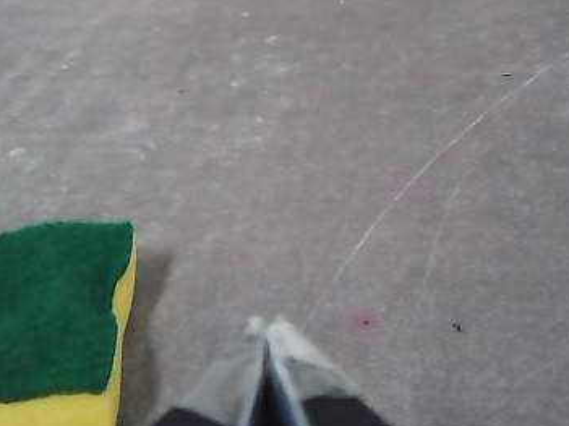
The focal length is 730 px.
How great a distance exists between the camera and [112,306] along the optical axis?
0.302 metres

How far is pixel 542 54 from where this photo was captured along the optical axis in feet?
1.691

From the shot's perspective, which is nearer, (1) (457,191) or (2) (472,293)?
(2) (472,293)

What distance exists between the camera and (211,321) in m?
0.319

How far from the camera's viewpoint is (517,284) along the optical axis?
0.322m

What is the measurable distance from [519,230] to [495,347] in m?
0.079

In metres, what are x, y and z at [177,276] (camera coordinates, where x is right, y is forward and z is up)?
(-0.051, 0.347, -0.030)

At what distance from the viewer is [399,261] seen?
342mm

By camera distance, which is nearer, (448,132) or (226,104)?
(448,132)

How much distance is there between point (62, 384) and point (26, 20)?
524 mm

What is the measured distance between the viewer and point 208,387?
0.103 metres

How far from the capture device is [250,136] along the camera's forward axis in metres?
0.455

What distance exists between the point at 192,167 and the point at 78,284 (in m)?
0.146

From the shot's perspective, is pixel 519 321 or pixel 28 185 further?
pixel 28 185

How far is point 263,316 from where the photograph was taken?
1.048 ft

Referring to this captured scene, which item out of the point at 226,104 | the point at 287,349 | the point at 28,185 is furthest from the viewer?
the point at 226,104

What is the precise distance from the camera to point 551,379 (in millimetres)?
278

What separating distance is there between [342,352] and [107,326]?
0.309 feet

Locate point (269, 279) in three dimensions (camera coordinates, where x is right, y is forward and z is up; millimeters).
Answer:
(-7, 340, -31)

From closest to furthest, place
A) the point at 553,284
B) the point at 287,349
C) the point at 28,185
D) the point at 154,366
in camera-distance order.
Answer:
the point at 287,349, the point at 154,366, the point at 553,284, the point at 28,185

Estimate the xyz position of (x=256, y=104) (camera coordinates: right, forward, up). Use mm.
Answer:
(-19, 494, 74)

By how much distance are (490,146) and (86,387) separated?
10.53 inches

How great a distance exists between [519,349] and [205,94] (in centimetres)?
30.1
